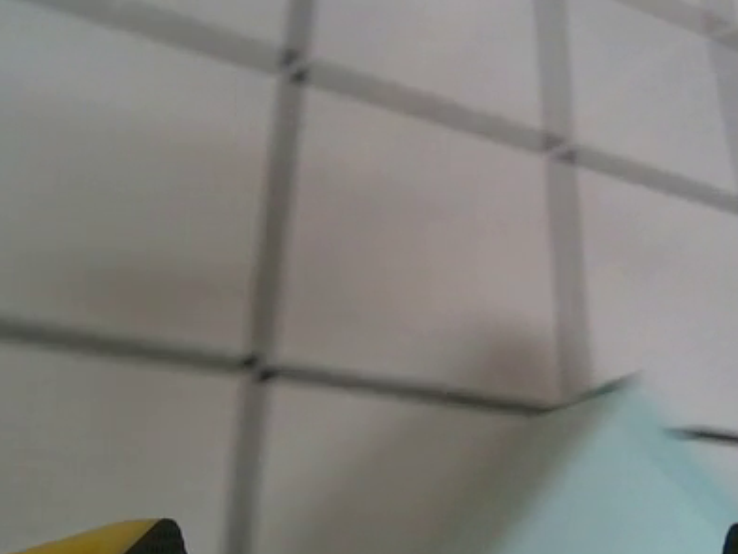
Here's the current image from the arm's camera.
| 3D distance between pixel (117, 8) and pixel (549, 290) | 6.2 inches |
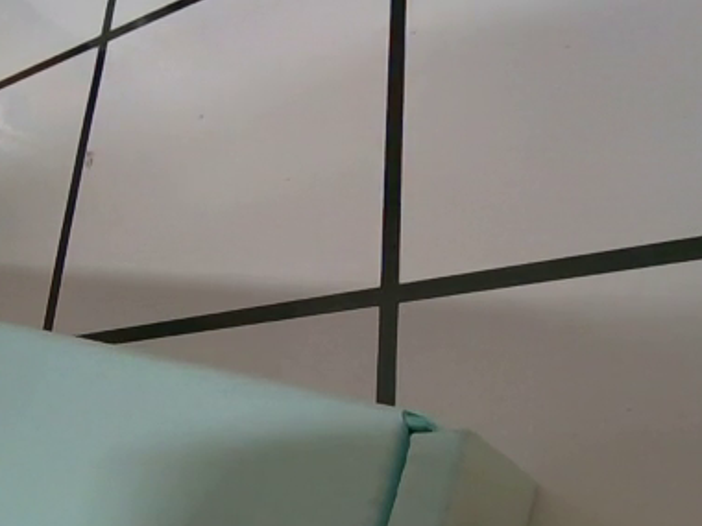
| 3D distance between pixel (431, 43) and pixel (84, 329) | 4.2 inches |
